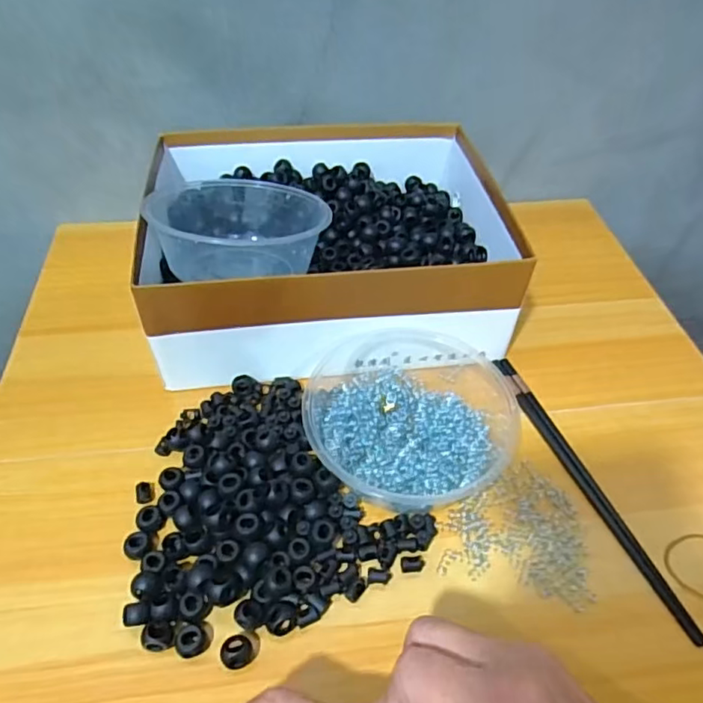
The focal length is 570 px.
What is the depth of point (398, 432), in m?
0.392
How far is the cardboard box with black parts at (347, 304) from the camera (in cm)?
50.7
